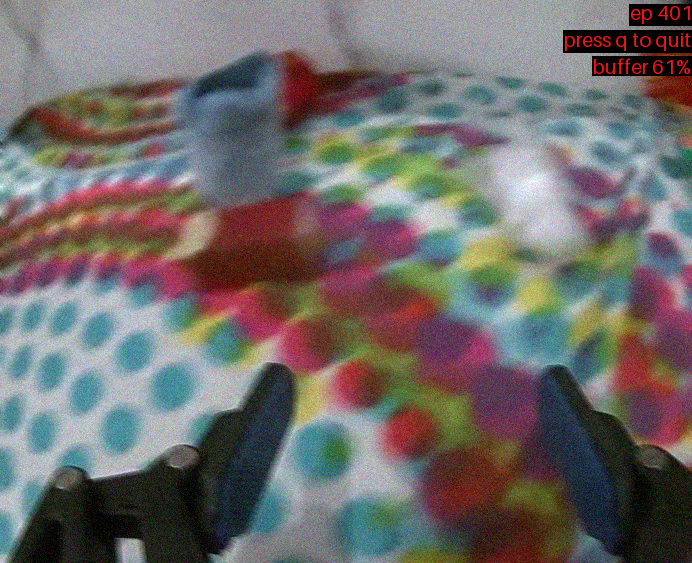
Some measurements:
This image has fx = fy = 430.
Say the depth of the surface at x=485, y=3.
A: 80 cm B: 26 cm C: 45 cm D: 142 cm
B
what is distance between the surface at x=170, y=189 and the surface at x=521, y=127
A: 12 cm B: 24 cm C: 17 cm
B
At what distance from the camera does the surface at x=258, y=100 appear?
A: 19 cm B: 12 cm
A
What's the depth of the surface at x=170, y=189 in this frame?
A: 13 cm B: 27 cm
B
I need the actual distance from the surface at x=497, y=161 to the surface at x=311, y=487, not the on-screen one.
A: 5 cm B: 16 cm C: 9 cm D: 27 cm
B
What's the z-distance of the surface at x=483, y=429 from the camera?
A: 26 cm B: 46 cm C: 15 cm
C
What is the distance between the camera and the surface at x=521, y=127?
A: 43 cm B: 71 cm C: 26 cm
C
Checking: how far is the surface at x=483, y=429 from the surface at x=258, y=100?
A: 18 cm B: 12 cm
A
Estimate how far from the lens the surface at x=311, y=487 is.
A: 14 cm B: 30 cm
A
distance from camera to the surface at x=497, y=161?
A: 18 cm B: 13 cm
A
